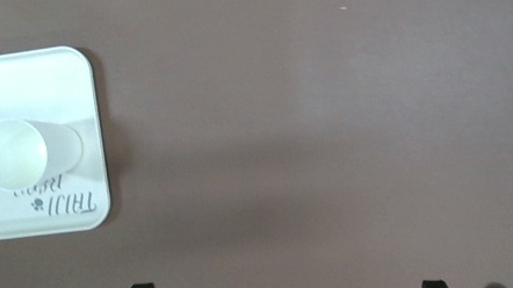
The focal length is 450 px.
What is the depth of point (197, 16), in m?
0.527
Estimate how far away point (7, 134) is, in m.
0.488
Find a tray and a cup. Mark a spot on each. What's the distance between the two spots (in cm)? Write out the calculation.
Tray: pixel (41, 85), depth ≈ 53.9 cm
Cup: pixel (22, 152), depth ≈ 50.7 cm
Offset across the image ≈ 8.0 cm
Depth offset = 53.9 - 50.7 = 3.2 cm
Total distance = √(offset across the image² + depth offset²) = √(8.0² + 3.2²) = 8.6 cm
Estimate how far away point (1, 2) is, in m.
0.542
